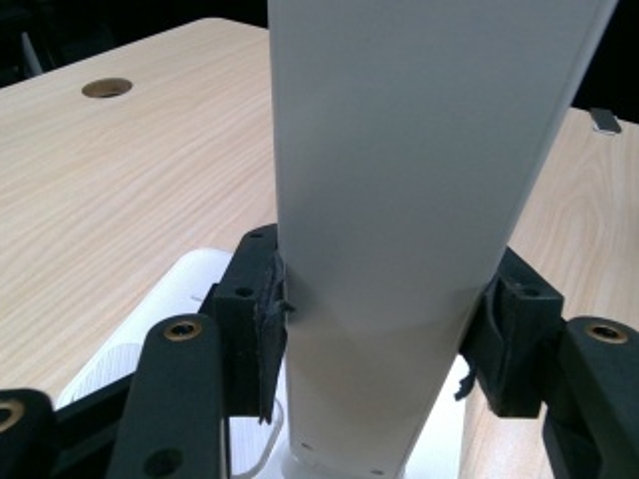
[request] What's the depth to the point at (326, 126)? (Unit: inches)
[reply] Roughly 2.6 in.
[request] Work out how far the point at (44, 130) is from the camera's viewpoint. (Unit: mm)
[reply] Close to 387 mm.
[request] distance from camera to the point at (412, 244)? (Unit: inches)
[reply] It's 3.0 in away.
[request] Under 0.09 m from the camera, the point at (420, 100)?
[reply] Yep
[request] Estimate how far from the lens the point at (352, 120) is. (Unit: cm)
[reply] That's 6.5 cm.
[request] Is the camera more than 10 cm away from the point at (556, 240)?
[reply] Yep
